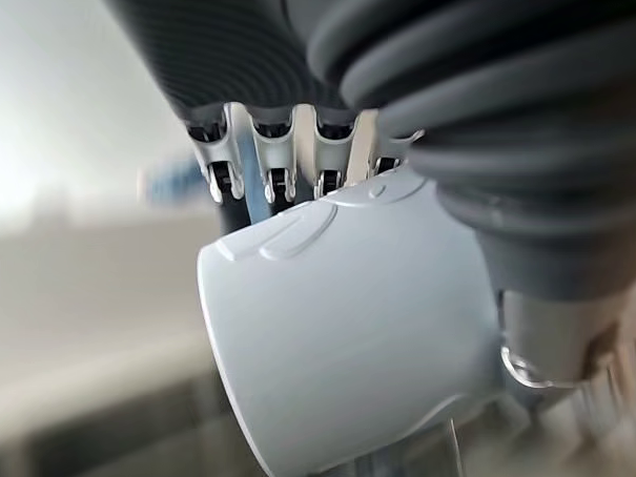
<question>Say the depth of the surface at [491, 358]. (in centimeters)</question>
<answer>approx. 8 centimeters</answer>
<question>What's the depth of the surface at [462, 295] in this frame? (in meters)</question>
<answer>approx. 0.08 meters</answer>
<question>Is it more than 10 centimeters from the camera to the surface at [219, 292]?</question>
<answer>no</answer>
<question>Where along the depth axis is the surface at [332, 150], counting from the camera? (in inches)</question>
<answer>approx. 5 inches</answer>
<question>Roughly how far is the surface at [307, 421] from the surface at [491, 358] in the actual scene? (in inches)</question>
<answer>approx. 2 inches</answer>
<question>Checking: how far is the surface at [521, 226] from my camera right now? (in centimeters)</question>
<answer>approx. 6 centimeters</answer>
